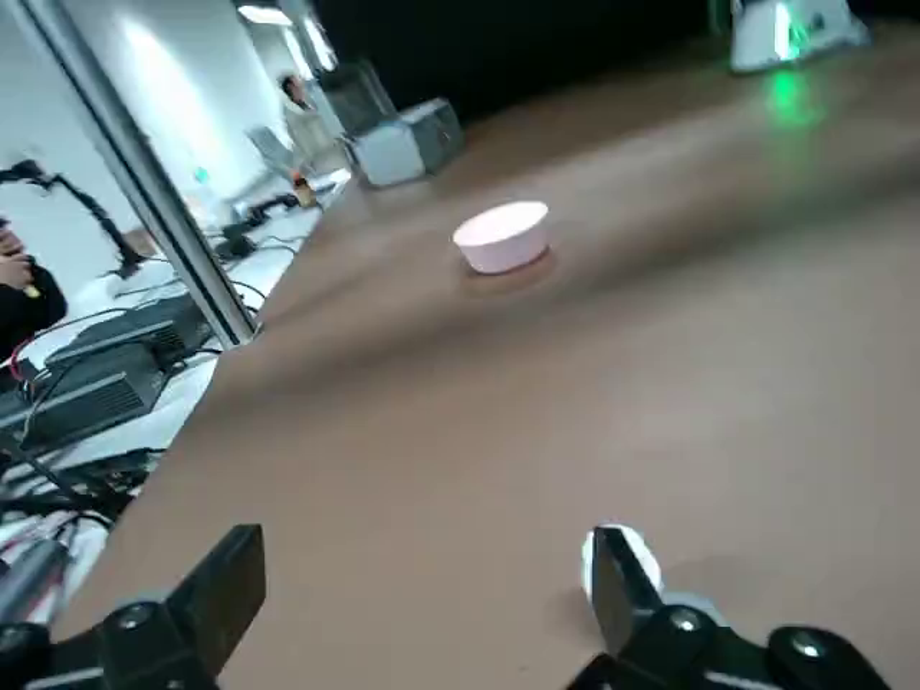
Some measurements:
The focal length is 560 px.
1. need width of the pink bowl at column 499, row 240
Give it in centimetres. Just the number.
9.6
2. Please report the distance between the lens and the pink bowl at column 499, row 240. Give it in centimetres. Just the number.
64.0
